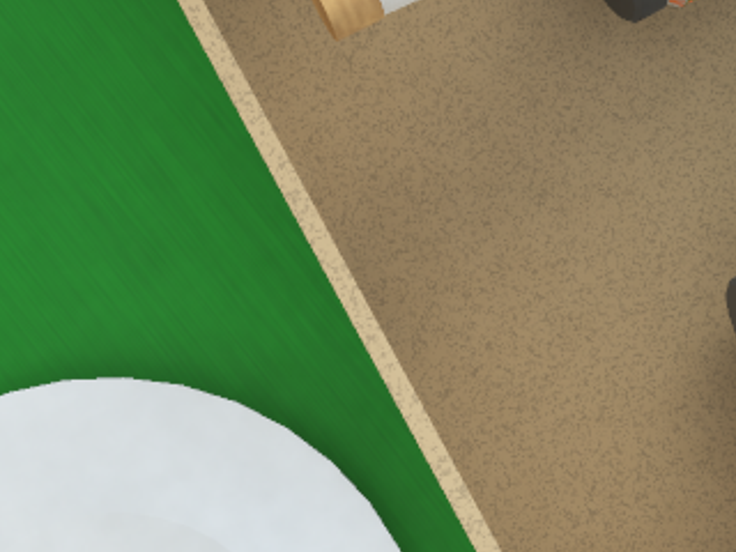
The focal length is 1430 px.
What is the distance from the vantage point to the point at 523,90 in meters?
0.56

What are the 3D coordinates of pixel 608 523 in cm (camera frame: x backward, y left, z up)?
(-54.8, -9.4, -9.7)

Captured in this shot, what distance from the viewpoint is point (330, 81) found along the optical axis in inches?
22.00

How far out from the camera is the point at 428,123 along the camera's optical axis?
557 millimetres

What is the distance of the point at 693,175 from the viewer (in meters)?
0.56

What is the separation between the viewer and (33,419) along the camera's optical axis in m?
0.54

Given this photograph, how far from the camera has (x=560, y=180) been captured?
1.822 ft

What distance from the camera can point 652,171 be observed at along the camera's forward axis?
555 millimetres

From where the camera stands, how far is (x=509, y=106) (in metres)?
0.56

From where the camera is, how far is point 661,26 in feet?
1.83
